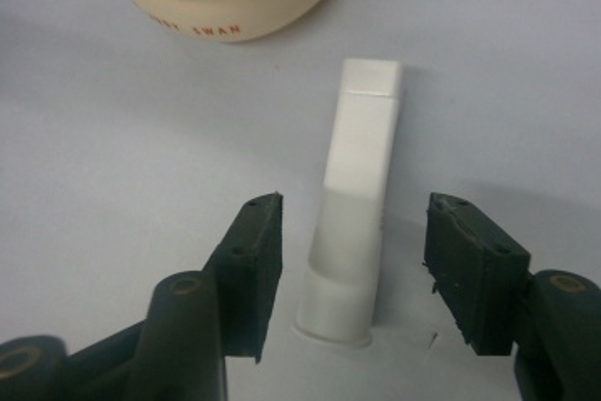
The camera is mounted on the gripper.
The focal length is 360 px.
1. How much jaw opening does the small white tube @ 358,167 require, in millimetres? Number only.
19
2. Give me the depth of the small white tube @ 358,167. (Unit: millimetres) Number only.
112
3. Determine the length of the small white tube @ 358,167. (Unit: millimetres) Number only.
86
